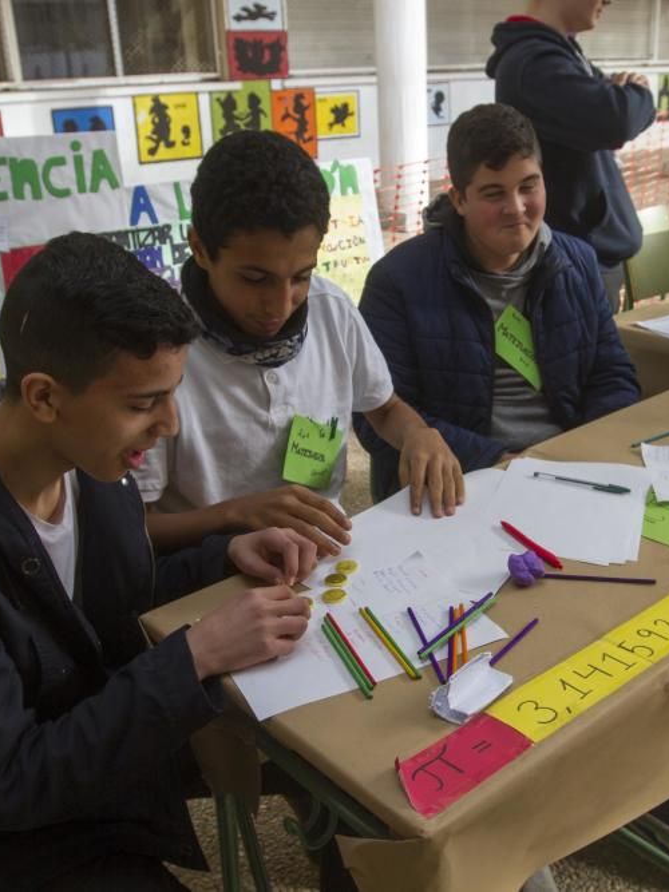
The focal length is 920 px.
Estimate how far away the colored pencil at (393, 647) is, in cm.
103.1
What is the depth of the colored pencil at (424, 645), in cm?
103.7
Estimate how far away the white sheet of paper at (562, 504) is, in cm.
133.8
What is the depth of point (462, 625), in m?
1.055
